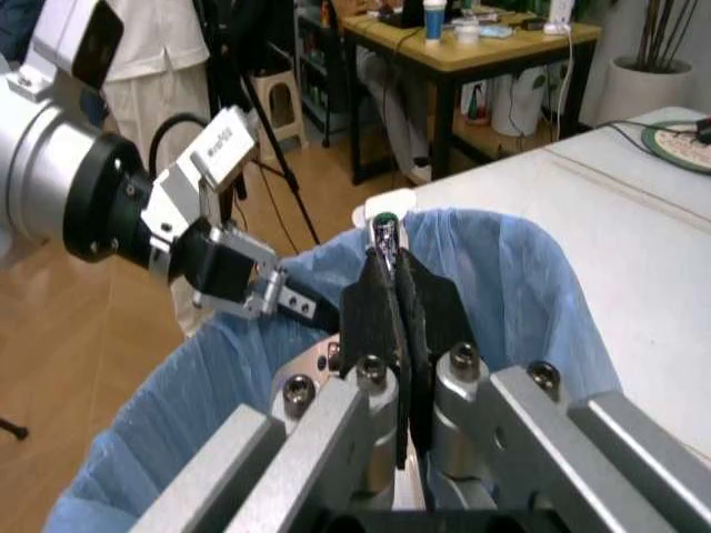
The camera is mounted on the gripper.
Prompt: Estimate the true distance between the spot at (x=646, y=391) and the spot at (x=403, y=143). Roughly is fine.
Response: Looks like 187 cm.

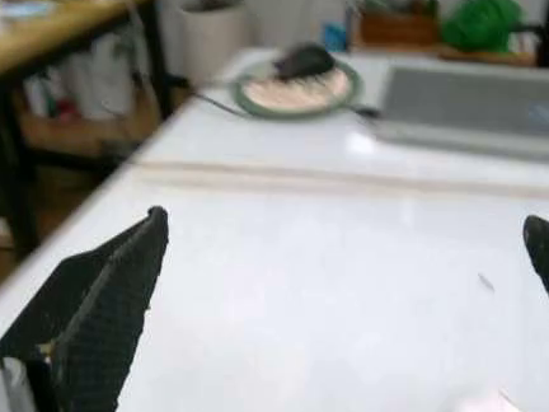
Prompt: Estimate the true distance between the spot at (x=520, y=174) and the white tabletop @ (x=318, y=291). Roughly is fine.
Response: Looks like 28 cm.

